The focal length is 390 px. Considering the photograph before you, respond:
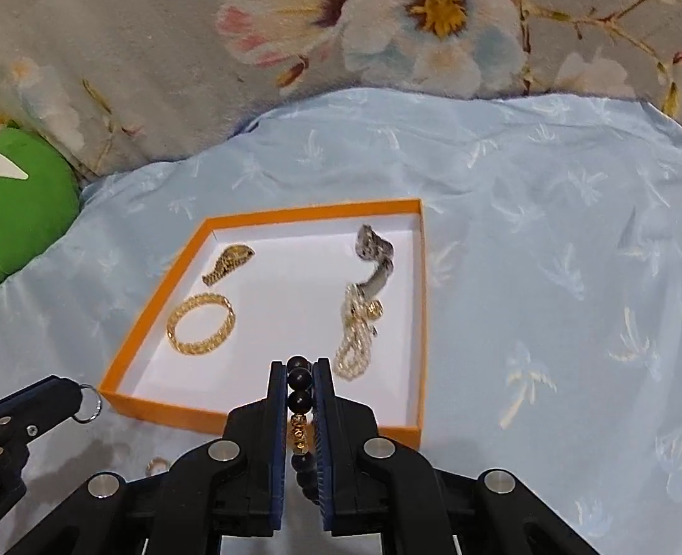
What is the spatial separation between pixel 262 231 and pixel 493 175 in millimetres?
231

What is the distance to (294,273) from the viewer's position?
1.062 ft

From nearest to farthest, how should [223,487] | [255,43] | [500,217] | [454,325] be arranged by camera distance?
[223,487]
[454,325]
[500,217]
[255,43]

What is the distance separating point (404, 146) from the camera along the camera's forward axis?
1.261 feet

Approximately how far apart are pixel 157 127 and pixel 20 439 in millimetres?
508

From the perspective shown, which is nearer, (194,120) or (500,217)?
(500,217)

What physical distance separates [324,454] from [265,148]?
0.436m

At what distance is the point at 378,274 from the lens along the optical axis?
0.291 meters

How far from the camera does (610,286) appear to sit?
24.3 centimetres

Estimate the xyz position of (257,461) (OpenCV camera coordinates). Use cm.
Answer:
(-1.6, 3.8, 7.3)

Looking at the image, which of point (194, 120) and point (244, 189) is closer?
point (244, 189)

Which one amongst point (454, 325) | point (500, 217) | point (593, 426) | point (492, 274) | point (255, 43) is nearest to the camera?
point (593, 426)

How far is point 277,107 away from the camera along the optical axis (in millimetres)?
477

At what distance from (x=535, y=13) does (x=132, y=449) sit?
569 millimetres

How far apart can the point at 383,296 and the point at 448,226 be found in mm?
96

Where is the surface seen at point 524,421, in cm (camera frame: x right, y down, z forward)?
(10.5, 8.0, 19.2)

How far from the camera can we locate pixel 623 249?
25.9cm

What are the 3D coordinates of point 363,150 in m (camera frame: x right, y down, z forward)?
(0.026, -0.134, 0.396)

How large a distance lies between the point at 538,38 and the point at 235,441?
50.0 cm

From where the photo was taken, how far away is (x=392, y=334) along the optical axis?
25.7cm

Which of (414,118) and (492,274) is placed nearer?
(492,274)

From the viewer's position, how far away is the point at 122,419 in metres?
0.232

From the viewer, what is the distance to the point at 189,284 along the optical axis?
1.080 feet
